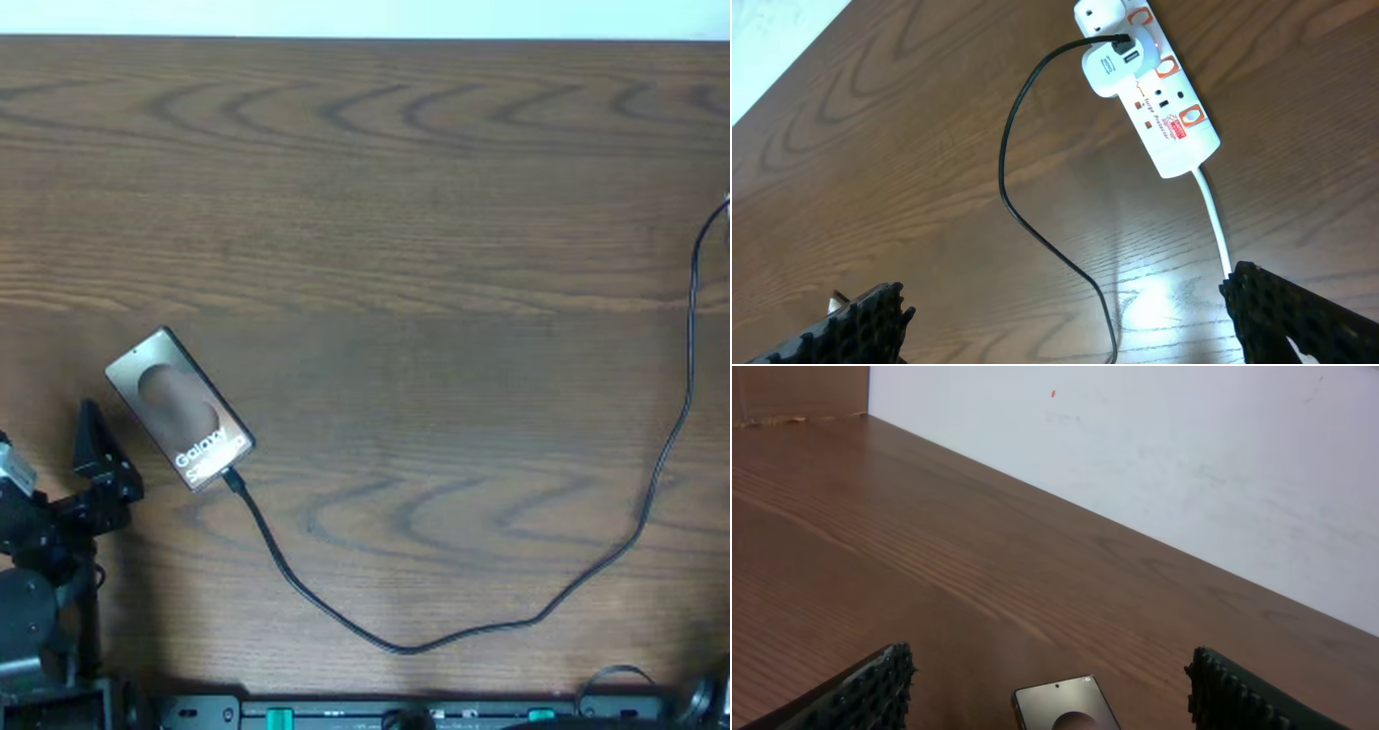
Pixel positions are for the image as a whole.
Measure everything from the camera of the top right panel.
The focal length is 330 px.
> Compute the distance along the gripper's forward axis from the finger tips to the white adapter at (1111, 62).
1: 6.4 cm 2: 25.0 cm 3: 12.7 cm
2
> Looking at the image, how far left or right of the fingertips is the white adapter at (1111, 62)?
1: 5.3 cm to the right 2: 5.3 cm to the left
1
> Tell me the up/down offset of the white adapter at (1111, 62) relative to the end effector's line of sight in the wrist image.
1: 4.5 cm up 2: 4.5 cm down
1
